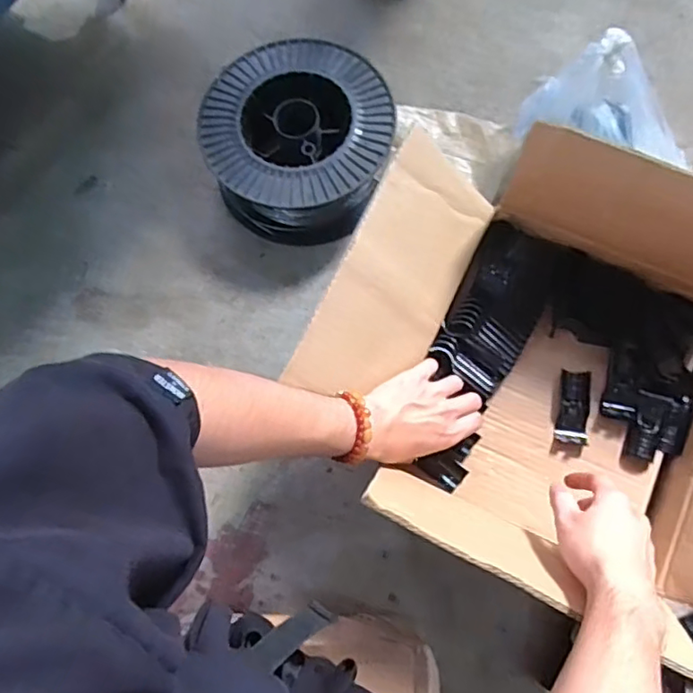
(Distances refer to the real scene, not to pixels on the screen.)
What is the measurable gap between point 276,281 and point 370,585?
392 mm

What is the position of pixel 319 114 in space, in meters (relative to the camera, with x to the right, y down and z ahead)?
(-0.035, -0.297, 0.745)

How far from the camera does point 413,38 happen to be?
2.943ft

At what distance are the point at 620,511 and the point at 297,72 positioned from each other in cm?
63.9

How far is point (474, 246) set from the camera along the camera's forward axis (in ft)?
2.070

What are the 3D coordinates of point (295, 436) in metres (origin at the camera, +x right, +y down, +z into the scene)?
(-0.037, 0.065, 0.424)

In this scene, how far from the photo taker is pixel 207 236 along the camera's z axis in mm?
805

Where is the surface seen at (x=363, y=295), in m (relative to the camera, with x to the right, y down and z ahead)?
(0.016, -0.048, 0.538)

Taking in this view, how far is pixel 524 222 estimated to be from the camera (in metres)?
0.649

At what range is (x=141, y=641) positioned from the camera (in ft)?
0.610

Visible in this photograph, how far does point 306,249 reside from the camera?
77.8cm

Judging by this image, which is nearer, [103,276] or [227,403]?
[227,403]

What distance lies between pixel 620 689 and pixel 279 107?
68.2cm

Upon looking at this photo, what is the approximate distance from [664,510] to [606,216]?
0.977 ft

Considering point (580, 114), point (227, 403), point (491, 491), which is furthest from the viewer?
point (580, 114)

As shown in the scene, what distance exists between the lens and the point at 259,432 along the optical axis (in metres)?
0.395

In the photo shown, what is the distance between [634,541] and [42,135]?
865mm

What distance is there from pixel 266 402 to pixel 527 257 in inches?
15.03

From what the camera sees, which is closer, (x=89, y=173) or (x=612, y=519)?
(x=612, y=519)

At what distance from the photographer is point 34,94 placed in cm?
79.4

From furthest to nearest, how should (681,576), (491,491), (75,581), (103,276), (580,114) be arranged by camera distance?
(103,276) > (580,114) > (491,491) > (681,576) > (75,581)

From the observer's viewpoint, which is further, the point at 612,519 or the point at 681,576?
the point at 681,576

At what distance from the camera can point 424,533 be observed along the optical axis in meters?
0.424
